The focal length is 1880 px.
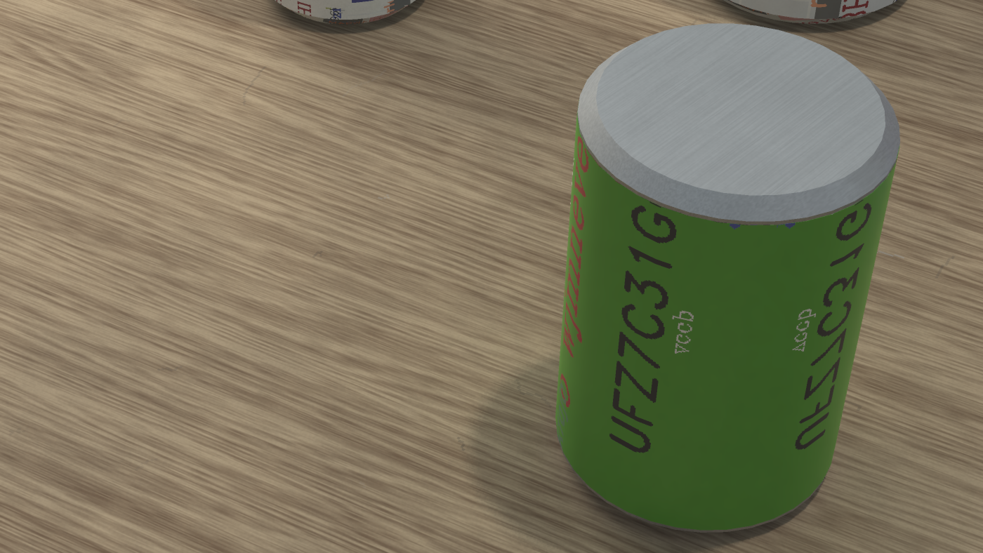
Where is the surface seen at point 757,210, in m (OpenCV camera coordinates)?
(0.057, -0.014, 0.405)

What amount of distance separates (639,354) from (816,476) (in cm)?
6.9

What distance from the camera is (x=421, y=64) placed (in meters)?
0.63

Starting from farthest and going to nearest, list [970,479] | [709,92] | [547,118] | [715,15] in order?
[715,15] → [547,118] → [970,479] → [709,92]

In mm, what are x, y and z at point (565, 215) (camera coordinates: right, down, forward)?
(22, -18, 571)

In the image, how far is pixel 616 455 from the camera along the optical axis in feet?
1.53

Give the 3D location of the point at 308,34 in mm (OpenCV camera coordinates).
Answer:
(-62, -82, 640)

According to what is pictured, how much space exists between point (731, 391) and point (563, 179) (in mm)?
159

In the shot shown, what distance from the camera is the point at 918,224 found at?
0.57 meters

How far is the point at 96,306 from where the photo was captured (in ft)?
1.76

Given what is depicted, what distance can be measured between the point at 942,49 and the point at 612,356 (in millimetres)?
251

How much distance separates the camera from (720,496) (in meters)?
0.46

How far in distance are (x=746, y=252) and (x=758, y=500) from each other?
8.4 cm

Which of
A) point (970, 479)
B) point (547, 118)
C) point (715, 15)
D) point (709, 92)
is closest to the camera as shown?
point (709, 92)

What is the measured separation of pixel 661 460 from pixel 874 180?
9.0cm

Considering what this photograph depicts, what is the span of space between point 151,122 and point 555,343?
0.526 ft

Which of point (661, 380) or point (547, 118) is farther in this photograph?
point (547, 118)

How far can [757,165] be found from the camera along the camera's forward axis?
414mm

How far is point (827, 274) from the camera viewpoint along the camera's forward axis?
422 mm

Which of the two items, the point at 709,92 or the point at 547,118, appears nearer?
the point at 709,92

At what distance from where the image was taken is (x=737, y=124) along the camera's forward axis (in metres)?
0.42

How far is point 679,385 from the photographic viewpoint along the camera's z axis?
0.44 meters
